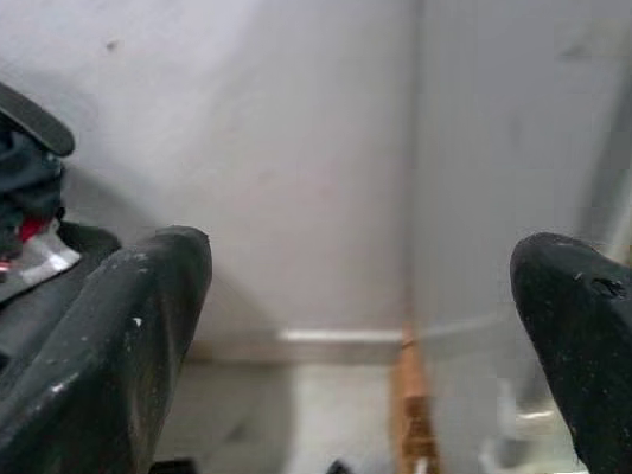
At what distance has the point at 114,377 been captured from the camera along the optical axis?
62mm

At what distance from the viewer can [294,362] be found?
3.216 ft

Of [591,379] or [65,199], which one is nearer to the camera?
[591,379]

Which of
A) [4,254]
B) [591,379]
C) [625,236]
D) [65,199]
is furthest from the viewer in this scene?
[65,199]

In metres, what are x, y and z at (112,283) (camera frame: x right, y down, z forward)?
(-0.029, 0.007, 0.069)

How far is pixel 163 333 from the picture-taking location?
0.246ft

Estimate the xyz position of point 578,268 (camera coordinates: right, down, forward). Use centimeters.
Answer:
(4.4, 0.5, 7.9)

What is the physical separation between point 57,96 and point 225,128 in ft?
0.78

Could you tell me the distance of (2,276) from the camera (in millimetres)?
533

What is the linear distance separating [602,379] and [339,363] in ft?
3.06

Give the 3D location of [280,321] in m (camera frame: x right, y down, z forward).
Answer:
(-0.068, 0.163, 0.931)

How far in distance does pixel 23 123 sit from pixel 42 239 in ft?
0.46

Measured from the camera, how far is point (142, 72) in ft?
2.16

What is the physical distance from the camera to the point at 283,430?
89.3cm

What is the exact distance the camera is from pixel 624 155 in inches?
7.77

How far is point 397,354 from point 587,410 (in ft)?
2.96

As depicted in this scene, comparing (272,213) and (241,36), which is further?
(272,213)

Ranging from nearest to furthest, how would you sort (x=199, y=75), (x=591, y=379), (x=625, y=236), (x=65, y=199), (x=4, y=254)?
(x=591, y=379)
(x=625, y=236)
(x=4, y=254)
(x=199, y=75)
(x=65, y=199)

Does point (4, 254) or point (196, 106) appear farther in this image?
point (196, 106)

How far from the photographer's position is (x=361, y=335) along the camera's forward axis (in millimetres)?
936

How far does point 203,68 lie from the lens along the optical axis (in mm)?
647

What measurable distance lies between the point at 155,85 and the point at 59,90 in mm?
137
